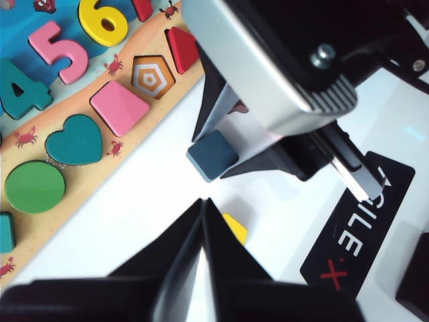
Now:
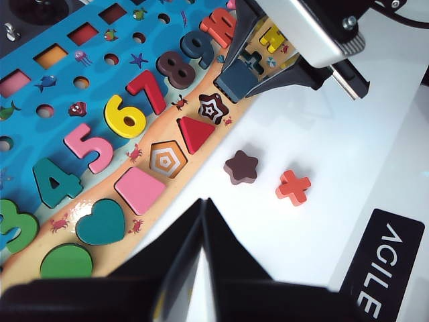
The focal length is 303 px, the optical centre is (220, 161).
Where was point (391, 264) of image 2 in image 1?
[377, 206]
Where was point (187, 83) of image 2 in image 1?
out of view
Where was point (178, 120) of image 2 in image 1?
[166, 31]
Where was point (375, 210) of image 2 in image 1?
[368, 152]
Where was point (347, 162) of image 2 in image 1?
hidden
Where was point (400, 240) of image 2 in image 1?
[389, 184]
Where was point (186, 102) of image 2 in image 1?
[176, 10]
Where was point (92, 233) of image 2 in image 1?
[64, 151]
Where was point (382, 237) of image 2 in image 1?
hidden
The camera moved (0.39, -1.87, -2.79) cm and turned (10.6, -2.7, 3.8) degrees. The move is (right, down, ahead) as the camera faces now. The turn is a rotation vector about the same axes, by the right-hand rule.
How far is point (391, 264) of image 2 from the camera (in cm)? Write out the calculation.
In image 1: (377, 206)
Lens distortion: small
With the camera's turn undone = (377, 206) rotated by (-10.6, 2.7, -3.8) degrees = (408, 256)
Shift in x = 408 − 391 = 17 px
Pixels from centre = 408 − 220 = 188 px
Depth = (focal length × move right − pixels from centre × move ahead) ÷ shift = (303 × 0.39 − 188 × (-2.79)) ÷ 17 = (118.17 − (-524.52)) ÷ 17 = 642.69 ÷ 17 = 37.8 cm
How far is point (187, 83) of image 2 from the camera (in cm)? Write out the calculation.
In image 1: out of view, so can't triangulate
Depth ≈ 34.1 cm
